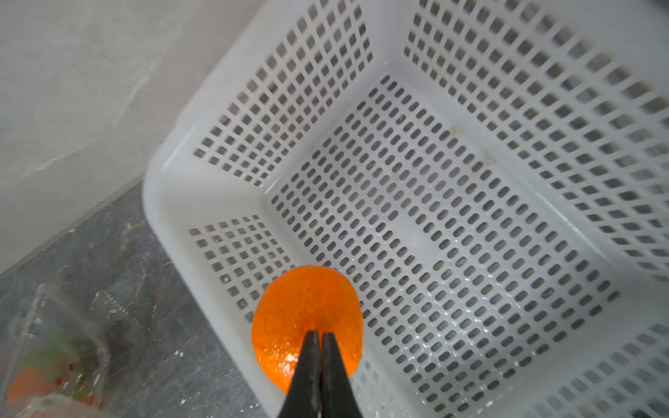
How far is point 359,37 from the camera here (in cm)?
19.2

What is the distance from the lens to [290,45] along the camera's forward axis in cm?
16.3

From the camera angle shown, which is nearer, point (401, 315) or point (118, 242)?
point (401, 315)

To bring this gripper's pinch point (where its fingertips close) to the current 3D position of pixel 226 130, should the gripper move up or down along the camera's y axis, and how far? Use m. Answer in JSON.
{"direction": "up", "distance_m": 0.107}

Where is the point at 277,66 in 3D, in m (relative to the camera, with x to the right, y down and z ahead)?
(-0.032, -0.096, 0.169)

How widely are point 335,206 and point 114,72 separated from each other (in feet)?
0.673

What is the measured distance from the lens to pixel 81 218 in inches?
12.76

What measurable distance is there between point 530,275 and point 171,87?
13.82 inches

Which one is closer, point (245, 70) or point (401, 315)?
point (245, 70)

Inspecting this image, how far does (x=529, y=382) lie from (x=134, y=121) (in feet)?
1.369

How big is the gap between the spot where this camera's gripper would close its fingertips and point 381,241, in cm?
14.3

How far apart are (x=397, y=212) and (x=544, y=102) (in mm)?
122

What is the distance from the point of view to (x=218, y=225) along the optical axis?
0.196 metres

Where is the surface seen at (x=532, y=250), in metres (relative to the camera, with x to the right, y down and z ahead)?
(0.179, 0.032, 0.198)

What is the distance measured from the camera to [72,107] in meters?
0.191

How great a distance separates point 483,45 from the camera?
15.6cm

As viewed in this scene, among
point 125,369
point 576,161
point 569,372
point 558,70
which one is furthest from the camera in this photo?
point 125,369

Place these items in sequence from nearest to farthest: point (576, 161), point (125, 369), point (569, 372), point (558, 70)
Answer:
1. point (558, 70)
2. point (576, 161)
3. point (569, 372)
4. point (125, 369)

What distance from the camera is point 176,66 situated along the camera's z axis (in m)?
0.198

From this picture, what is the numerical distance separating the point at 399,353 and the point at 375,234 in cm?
10.5

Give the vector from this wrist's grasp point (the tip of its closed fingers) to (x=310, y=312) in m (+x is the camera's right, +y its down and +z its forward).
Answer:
(-0.005, -0.011, 0.000)

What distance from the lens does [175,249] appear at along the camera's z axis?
6.31 inches

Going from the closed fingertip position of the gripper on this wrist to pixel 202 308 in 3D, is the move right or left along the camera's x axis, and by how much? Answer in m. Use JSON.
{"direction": "left", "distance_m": 0.078}

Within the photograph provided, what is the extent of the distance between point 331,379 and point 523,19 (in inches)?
7.53

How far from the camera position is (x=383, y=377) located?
0.687ft

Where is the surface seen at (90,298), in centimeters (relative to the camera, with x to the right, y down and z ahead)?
(-31.5, 11.3, 31.8)
